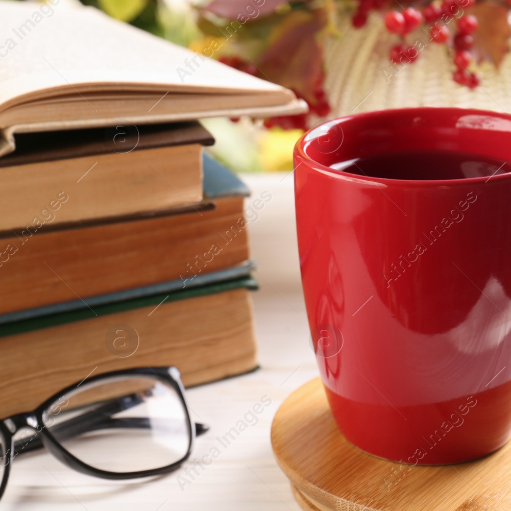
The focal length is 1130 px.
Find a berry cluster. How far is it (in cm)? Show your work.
Pixel: (436, 27)
Edge pixels: (358, 12), (472, 33)
Size in the image = √((472 − 358)² + (33 − 12)²) = 116 px
Real size ≈ 4.6 cm
Depth = focal length × real size ÷ size in the image = 1130 × 4.6 ÷ 116 = 44.8 cm
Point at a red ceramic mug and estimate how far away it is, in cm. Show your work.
Pixel: (432, 272)
Edge pixels: (417, 463), (441, 110)
Size in the image = √((441 − 417)² + (463 − 110)²) = 354 px
Real size ≈ 10.7 cm
Depth = focal length × real size ÷ size in the image = 1130 × 10.7 ÷ 354 = 34.2 cm
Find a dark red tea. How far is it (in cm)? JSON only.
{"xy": [426, 165], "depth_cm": 36.5}
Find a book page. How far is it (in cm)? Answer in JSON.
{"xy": [44, 51], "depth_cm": 42.3}
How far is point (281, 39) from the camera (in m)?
0.473
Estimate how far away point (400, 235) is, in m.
0.325
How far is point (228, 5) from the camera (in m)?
0.463
